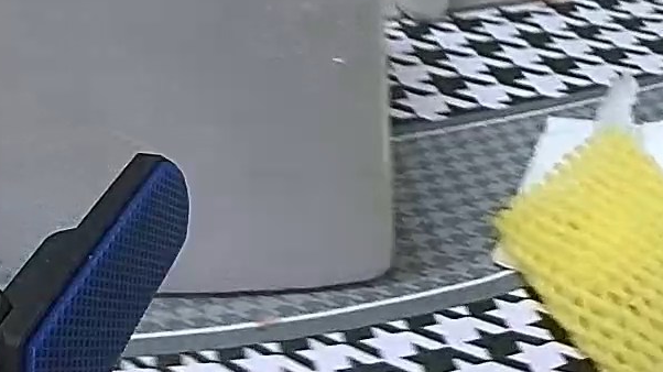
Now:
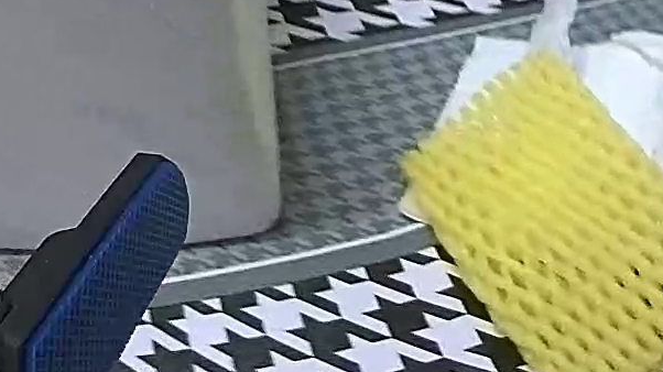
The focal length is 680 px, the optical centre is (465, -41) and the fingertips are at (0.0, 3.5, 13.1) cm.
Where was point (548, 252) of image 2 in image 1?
[620, 287]
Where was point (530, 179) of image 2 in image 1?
[604, 230]
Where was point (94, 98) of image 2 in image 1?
[238, 160]
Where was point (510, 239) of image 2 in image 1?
[589, 278]
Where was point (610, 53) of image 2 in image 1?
out of view
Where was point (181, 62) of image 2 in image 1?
[323, 136]
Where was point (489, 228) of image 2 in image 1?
[572, 270]
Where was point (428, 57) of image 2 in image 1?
[507, 134]
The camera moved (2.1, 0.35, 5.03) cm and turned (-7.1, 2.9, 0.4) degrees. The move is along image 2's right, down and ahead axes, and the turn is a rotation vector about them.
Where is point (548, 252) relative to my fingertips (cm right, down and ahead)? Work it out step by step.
Same point in image 1: (620, 287)
Lens distortion: too large to triangulate
Depth by eye: about 18.6 cm
Right of the camera: about 2.4 cm
Down from the camera: about 8.6 cm
Offset = (right, down, depth) - fingertips = (2.4, 8.6, 18.6) - (0.0, 3.5, 13.1) = (2.4, 5.1, 5.5) cm
Would the fingertips close on that exact spot? no
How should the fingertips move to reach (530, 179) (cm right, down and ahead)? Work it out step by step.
Same point in image 1: (604, 230)
Lens distortion: too large to triangulate
Depth by eye: about 20.4 cm
Right of the camera: about 2.0 cm
Down from the camera: about 6.9 cm
Offset = (right, down, depth) - fingertips = (2.0, 6.9, 20.4) - (0.0, 3.5, 13.1) = (2.0, 3.4, 7.3) cm
Would the fingertips close on that exact spot? no
